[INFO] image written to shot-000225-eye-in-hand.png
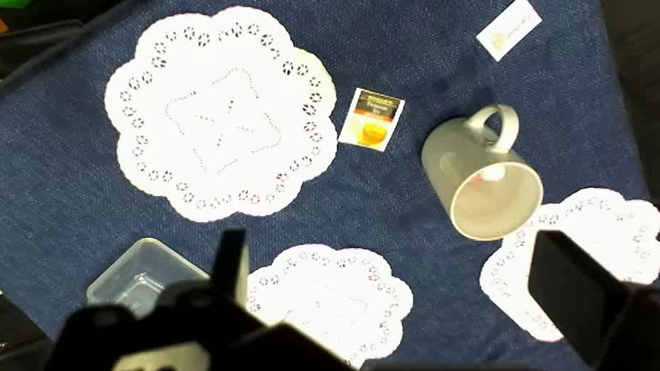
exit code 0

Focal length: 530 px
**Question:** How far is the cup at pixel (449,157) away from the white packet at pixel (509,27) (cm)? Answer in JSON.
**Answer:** {"answer_cm": 14.8}

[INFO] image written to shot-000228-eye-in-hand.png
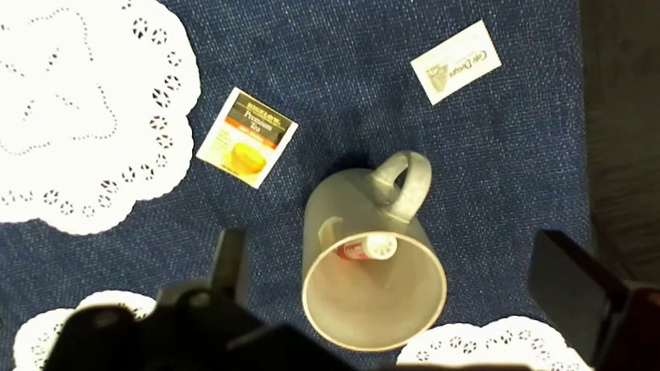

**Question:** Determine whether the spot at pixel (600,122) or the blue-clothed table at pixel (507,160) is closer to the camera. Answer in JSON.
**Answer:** {"answer": "blue-clothed table at pixel (507,160)"}

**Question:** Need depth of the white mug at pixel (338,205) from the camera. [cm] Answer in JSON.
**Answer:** {"answer_cm": 36.2}

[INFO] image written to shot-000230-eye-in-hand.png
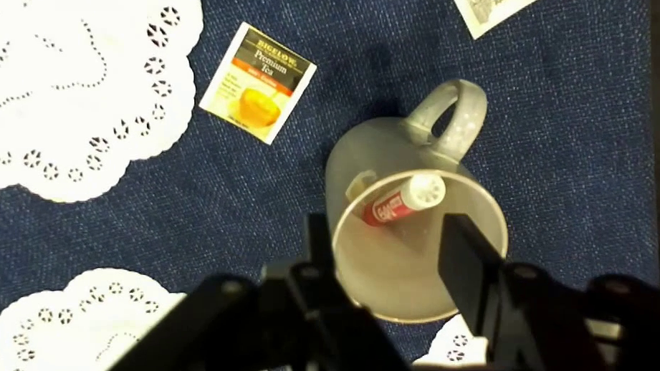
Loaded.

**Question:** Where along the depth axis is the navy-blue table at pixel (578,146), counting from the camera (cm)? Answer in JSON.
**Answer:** {"answer_cm": 39.1}

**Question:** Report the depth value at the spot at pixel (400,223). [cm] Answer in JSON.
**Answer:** {"answer_cm": 36.8}

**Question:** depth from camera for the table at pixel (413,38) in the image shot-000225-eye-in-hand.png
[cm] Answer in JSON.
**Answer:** {"answer_cm": 55.0}

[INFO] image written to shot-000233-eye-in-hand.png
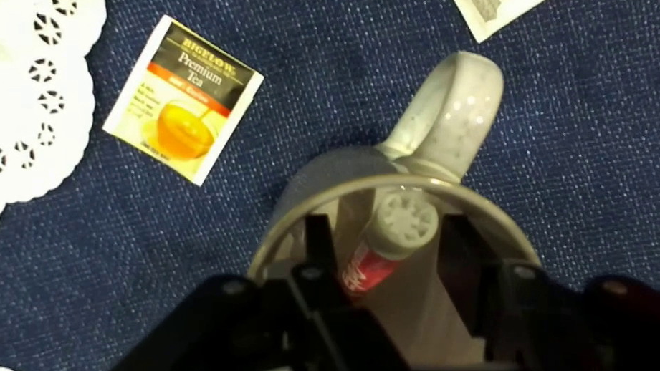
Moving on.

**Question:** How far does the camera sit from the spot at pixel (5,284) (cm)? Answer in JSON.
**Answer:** {"answer_cm": 26.8}

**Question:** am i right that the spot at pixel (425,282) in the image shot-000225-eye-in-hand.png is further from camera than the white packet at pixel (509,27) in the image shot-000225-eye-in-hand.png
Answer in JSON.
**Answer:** {"answer": true}

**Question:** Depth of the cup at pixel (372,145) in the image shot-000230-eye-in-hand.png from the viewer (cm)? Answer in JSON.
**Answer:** {"answer_cm": 30.9}

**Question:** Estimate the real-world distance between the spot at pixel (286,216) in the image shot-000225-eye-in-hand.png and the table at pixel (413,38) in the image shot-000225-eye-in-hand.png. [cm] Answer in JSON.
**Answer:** {"answer_cm": 25.1}

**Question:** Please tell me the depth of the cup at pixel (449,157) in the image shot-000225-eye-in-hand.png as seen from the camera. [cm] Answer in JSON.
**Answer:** {"answer_cm": 54.8}

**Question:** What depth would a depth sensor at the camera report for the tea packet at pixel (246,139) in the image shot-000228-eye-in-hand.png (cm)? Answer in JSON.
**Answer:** {"answer_cm": 40.7}

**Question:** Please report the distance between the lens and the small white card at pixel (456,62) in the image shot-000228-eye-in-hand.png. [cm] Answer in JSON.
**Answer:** {"answer_cm": 39.8}

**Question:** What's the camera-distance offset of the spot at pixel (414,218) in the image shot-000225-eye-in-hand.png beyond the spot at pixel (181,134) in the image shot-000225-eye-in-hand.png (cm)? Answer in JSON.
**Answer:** {"answer_cm": 10.5}

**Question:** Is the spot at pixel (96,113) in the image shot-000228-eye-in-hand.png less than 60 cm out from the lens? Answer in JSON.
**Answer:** {"answer": true}

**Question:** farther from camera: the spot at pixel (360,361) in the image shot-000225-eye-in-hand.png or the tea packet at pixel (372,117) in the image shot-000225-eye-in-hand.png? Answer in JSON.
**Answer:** {"answer": "spot at pixel (360,361) in the image shot-000225-eye-in-hand.png"}

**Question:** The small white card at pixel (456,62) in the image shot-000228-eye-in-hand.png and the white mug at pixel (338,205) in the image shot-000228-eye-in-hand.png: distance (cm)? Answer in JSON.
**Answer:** {"answer_cm": 14.1}

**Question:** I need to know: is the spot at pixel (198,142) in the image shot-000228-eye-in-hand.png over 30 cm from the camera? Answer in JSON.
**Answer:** {"answer": true}

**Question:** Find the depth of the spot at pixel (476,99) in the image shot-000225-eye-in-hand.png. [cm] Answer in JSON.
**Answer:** {"answer_cm": 59.7}

